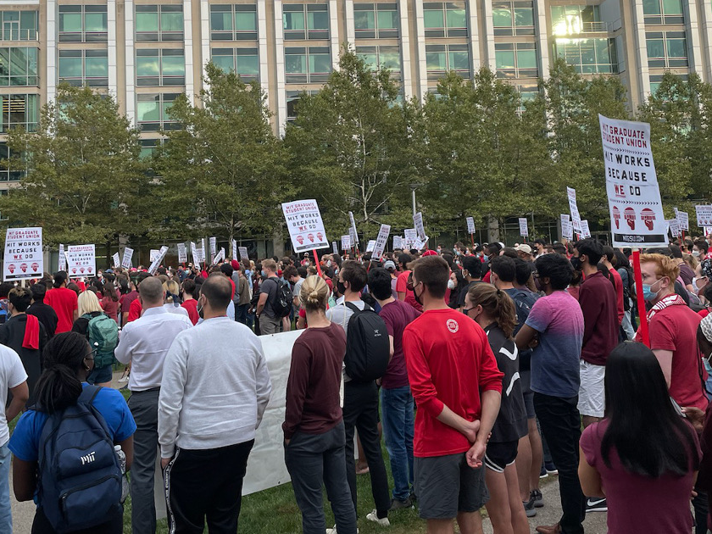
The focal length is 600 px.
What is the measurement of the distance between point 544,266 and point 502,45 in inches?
1908

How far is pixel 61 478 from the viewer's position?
3.31m

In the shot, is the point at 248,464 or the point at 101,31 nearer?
the point at 248,464

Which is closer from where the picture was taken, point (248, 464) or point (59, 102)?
point (248, 464)

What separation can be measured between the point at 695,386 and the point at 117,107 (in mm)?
41232

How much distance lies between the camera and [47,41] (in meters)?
45.3

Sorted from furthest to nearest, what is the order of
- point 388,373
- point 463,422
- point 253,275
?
point 253,275
point 388,373
point 463,422

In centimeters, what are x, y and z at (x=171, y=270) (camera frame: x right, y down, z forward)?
(-841, 17, 2733)

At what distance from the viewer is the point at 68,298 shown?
9697mm

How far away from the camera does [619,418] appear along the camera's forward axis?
263 centimetres

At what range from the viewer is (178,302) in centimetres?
1121

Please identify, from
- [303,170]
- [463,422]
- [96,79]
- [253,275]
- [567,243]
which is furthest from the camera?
[96,79]

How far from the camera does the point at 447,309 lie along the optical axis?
393cm

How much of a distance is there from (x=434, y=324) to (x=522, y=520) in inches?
67.9

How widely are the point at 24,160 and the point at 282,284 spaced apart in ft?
109

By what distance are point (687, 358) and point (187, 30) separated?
1939 inches

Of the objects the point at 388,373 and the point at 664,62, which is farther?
the point at 664,62

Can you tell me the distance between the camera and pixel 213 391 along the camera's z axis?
402cm

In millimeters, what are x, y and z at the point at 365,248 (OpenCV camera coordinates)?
(621, -1159, 38157)

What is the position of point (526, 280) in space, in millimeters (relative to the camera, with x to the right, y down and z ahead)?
(1750, 135, 6143)

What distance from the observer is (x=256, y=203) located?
123 feet

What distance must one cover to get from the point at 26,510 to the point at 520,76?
48.9 metres

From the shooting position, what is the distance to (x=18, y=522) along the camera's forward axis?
6.07 meters
